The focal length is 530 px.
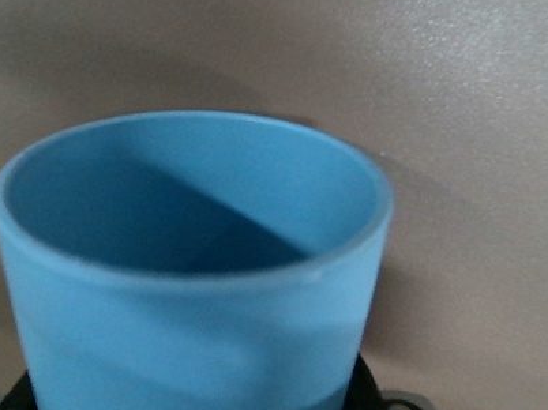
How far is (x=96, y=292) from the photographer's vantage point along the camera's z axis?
78 mm

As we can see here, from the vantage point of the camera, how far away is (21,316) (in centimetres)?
9.3

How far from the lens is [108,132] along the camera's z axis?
121 mm

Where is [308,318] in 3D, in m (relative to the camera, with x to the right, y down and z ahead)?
(0.005, 0.018, 0.088)

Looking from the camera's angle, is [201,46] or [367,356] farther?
[367,356]

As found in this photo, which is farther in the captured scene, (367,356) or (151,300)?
(367,356)

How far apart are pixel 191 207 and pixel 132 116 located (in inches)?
1.15

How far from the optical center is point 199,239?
14.2 cm

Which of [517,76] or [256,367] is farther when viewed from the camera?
[517,76]

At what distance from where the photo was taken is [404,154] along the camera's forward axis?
13.1 centimetres

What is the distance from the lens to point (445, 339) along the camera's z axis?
5.95 inches

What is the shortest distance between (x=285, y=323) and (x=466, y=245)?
0.073 m

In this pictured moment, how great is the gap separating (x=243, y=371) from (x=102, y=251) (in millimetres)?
60

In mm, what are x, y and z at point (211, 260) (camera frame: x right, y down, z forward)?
(-17, 15, 145)

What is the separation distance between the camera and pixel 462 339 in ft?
0.495

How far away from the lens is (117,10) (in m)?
0.120

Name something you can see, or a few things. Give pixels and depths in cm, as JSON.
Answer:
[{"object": "cup", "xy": [195, 284], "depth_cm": 7.8}]
